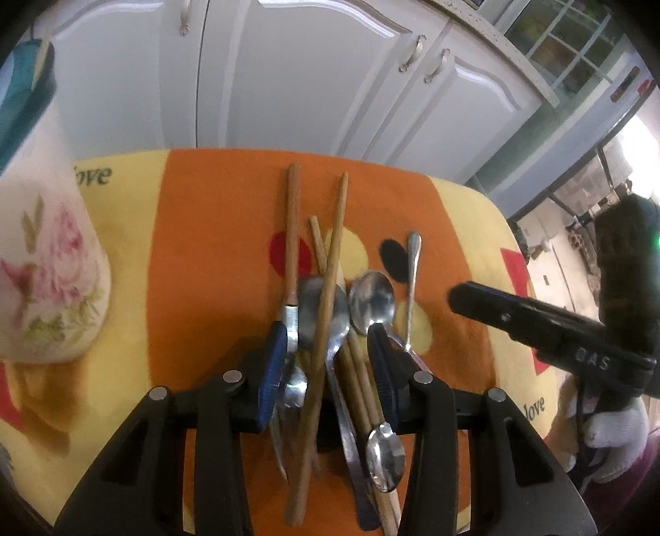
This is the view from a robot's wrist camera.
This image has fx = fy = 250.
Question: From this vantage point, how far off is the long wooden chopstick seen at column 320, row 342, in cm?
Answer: The estimated depth of the long wooden chopstick seen at column 320, row 342 from the camera is 12.8 cm.

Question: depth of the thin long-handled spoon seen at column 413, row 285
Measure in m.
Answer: The distance between the lens and the thin long-handled spoon seen at column 413, row 285 is 0.182 m.

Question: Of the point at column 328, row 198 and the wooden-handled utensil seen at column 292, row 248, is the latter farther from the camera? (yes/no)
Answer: no

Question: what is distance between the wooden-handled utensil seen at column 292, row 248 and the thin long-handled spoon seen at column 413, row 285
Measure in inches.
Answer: The estimated distance from the thin long-handled spoon seen at column 413, row 285 to the wooden-handled utensil seen at column 292, row 248 is 3.7 in.

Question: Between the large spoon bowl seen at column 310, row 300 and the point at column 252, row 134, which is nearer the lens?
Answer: The nearer to the camera, of the point at column 252, row 134 and the large spoon bowl seen at column 310, row 300, is the large spoon bowl seen at column 310, row 300.

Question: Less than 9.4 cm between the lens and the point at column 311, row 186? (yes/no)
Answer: no

